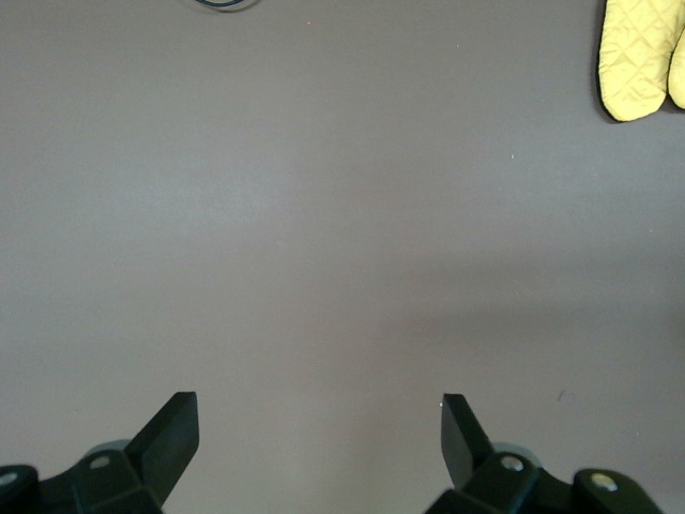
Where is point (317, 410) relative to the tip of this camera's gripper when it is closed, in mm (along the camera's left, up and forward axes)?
(35, -172, 487)

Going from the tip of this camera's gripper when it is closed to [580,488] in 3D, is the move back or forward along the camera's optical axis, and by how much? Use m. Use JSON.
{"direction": "back", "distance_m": 0.069}

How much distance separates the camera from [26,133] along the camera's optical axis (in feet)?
2.016

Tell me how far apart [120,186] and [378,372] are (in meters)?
0.484

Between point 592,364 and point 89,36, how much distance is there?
2.976 ft

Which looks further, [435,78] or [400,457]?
[400,457]

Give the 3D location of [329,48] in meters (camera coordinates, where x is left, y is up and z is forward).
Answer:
(0.025, 0.311, 0.603)

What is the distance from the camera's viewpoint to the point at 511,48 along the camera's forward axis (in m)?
0.603

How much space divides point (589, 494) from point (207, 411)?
0.649 m

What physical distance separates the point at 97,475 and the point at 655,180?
0.760 metres

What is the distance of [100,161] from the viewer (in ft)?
2.027

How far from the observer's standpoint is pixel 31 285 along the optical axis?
634 millimetres

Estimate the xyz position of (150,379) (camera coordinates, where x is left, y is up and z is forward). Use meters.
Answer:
(0.307, -0.185, 0.647)

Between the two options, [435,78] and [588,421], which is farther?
[588,421]

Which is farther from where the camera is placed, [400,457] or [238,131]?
[400,457]

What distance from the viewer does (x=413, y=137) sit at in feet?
2.015

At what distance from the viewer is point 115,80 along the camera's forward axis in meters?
0.608

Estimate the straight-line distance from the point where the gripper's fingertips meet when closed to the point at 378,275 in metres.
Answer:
0.473

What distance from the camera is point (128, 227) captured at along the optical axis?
0.626m

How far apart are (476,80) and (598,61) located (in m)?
0.176

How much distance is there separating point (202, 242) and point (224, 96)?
21.8cm

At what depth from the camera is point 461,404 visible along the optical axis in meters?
0.139

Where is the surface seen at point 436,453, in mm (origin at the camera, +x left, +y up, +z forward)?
(-144, -305, 657)

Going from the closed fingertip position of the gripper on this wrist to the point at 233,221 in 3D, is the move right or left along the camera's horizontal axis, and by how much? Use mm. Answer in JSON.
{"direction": "left", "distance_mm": 158}

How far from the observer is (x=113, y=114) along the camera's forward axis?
61.2 cm
